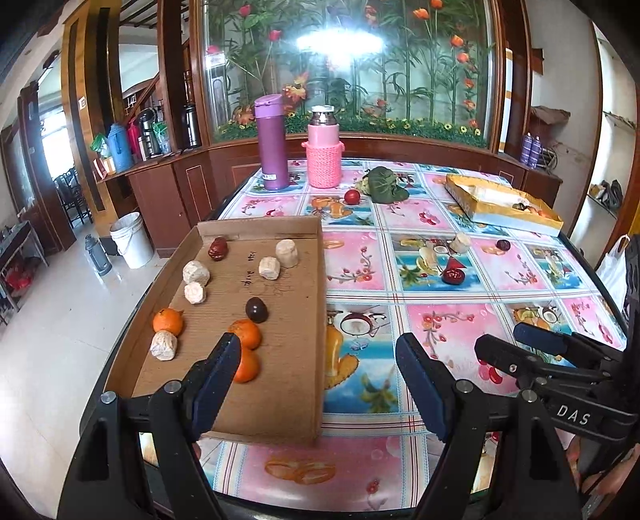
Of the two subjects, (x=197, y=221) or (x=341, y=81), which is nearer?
(x=341, y=81)

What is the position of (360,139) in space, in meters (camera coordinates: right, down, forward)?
(0.230, -0.719, 1.210)

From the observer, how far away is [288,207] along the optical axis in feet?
1.56

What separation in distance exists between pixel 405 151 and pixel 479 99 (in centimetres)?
68.0

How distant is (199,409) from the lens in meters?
0.07

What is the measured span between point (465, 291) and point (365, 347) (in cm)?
16.2

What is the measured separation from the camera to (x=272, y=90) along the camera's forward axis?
111.0cm

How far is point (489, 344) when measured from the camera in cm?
12.8

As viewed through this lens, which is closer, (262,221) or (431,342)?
(431,342)

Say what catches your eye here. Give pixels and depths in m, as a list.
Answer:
- shallow cardboard tray (295, 360): 0.221 m
- red date (218, 249): 0.331 m
- dark round fruit (255, 309): 0.245 m

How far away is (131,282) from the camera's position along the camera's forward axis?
1441 mm

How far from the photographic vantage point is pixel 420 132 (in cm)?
120.5

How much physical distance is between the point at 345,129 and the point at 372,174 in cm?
100.1

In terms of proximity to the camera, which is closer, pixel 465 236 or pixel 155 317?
pixel 155 317

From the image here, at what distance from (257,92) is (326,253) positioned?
1312 millimetres

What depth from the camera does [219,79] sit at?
1053 mm

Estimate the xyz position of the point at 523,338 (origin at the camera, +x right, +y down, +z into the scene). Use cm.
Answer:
(18.1, 6.1, 15.5)

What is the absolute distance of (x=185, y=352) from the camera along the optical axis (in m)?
0.22
